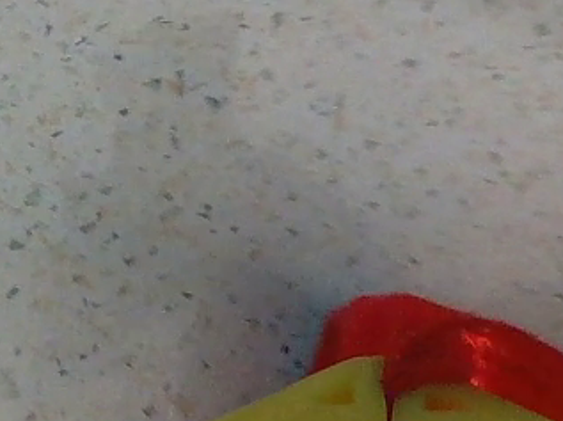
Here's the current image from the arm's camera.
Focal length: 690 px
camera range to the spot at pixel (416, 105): 18 cm
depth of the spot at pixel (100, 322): 18 cm
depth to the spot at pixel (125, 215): 17 cm
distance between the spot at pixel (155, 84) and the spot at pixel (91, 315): 6 cm
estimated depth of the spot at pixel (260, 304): 18 cm
